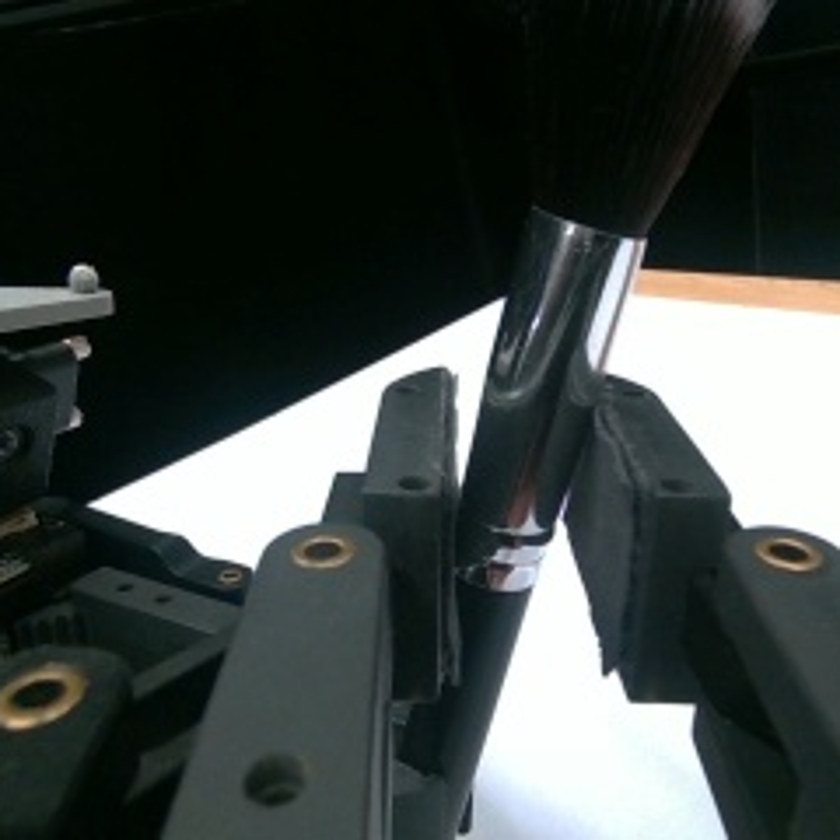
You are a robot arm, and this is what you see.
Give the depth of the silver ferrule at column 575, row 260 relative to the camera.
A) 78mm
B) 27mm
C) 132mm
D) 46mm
A
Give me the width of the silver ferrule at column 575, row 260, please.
13mm
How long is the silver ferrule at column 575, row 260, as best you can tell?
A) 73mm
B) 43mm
B
